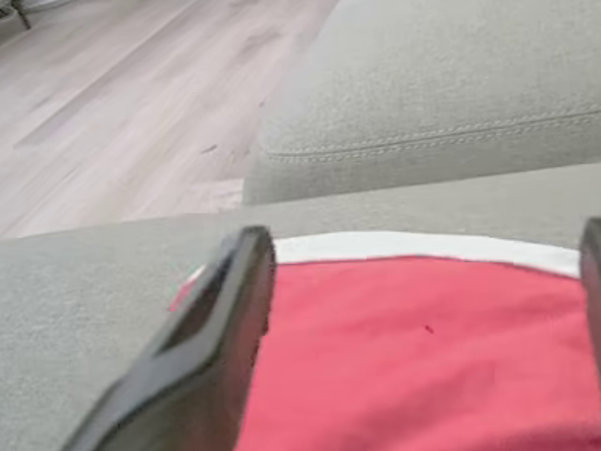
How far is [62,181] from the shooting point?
158.7 cm

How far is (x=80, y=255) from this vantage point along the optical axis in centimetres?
42.8

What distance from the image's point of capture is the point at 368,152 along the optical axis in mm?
546

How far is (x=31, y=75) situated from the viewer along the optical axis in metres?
2.39

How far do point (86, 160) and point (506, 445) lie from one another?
1567mm

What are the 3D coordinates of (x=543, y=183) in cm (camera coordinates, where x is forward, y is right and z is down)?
(34.3, 11.4, -1.9)

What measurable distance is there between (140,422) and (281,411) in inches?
5.09

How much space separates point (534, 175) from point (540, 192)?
2.2 cm

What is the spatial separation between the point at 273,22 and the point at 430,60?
168.7 cm

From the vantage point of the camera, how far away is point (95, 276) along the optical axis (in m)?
0.39

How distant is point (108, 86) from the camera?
2.08 meters

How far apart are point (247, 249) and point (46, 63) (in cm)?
255.3

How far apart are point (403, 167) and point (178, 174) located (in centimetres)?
96.8

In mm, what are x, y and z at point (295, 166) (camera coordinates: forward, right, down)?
(572, -3, -44)

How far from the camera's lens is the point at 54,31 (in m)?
2.87

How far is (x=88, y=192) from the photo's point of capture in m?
1.51

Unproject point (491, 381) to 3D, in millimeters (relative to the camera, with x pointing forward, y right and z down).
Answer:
(195, 50, 41)

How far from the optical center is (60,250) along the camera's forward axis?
17.35 inches
